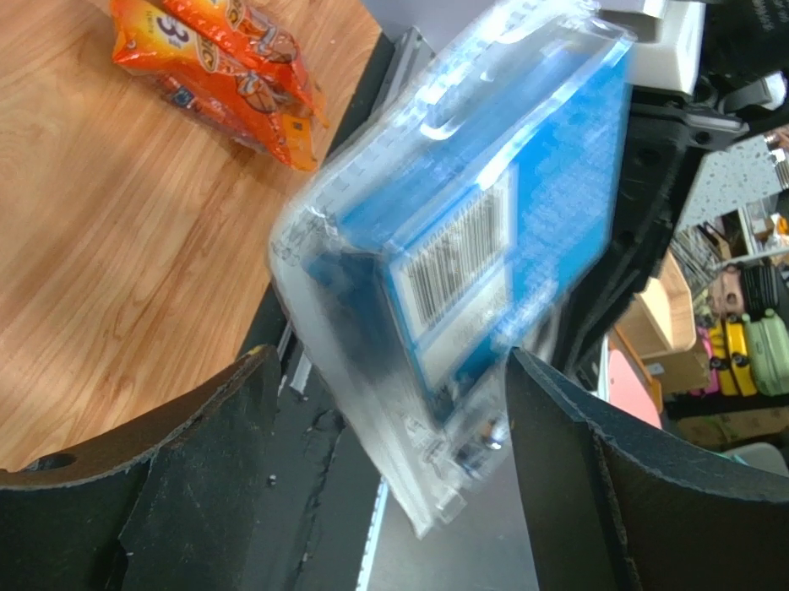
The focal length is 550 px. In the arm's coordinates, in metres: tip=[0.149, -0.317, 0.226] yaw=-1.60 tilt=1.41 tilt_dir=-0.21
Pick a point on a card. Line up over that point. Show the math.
Card: pixel (469, 235)
Going straight down, the gripper lands at: (392, 362)
Gap right in the picture: about -0.021 m, after correcting for the viewing angle (in raw pixels, the point is right of the landing spot)
Gap up in the picture: about 0.013 m
Picture right, in the arm's axes = (cos(yaw), sin(yaw)) = (cos(-1.60), sin(-1.60)) = (-0.029, -1.000)
Picture up, in the arm's axes = (-sin(yaw), cos(yaw)) = (1.000, -0.029)
Move = gap right * picture right + gap up * picture up = -0.021 * (-0.029, -1.000) + 0.013 * (1.000, -0.029) = (0.014, 0.021) m
New position = tip + move = (0.149, -0.317) + (0.014, 0.021) = (0.163, -0.296) m
Distance to move = sqrt(0.014^2 + 0.021^2) = 0.025 m
Already lined up (within 0.02 m)? 0.025 >= 0.02, so no
